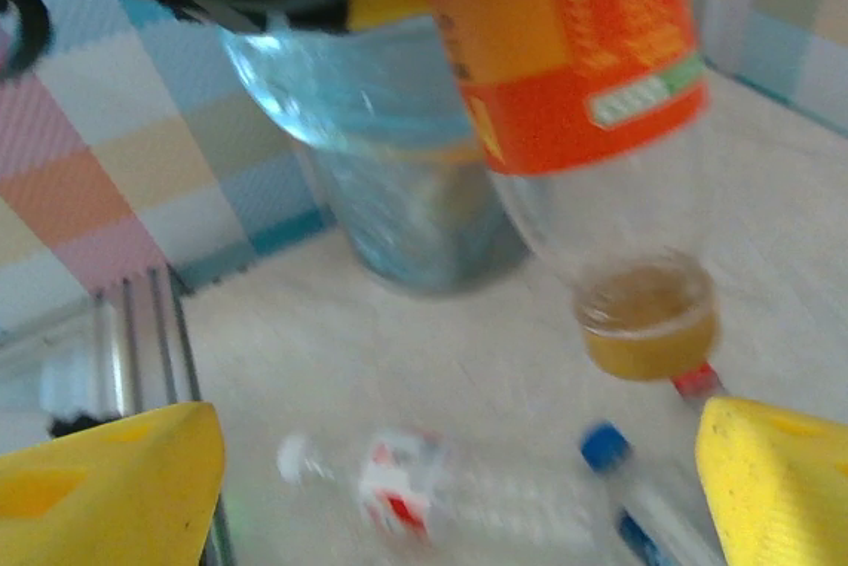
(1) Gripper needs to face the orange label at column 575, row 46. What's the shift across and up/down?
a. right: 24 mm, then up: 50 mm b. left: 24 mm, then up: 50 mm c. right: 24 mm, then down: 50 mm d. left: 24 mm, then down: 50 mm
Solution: a
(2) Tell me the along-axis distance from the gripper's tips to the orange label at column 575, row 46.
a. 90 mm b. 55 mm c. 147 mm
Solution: b
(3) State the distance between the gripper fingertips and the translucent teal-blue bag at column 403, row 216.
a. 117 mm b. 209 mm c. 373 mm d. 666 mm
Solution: c
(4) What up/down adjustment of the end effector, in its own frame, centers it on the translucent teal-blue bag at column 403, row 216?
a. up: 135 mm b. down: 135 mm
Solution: b
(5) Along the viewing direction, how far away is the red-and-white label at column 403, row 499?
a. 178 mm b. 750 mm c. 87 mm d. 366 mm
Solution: d
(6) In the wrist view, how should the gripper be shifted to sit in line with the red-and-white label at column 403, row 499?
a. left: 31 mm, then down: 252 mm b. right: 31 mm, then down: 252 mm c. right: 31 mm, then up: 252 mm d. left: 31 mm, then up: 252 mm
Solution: a
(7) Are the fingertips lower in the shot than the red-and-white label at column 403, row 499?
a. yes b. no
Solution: b
